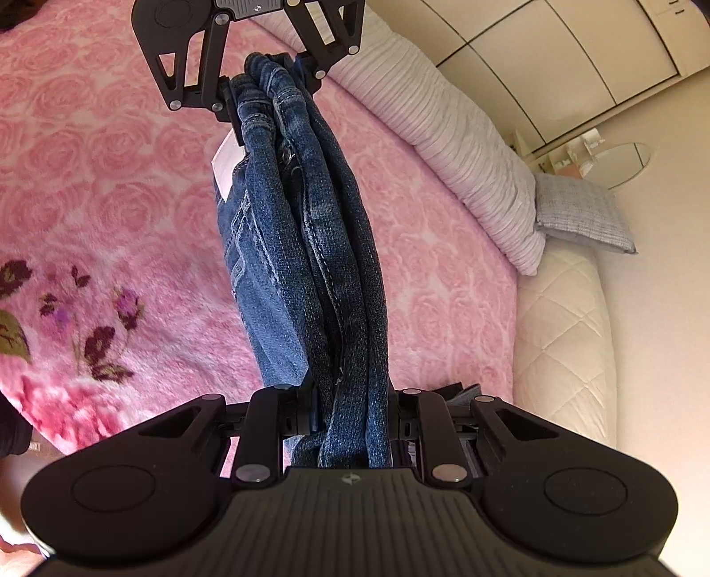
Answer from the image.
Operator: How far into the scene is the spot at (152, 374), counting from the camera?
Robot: 12.2 inches from the camera.
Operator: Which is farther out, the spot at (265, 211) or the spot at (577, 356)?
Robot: The spot at (577, 356) is farther.
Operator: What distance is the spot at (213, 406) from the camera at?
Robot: Looks like 3.3 inches.
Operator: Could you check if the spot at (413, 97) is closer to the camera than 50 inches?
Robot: yes
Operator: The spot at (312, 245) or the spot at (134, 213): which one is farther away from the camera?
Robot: Farther: the spot at (134, 213)
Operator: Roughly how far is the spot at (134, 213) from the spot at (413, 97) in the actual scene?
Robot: Estimated: 29.9 inches.
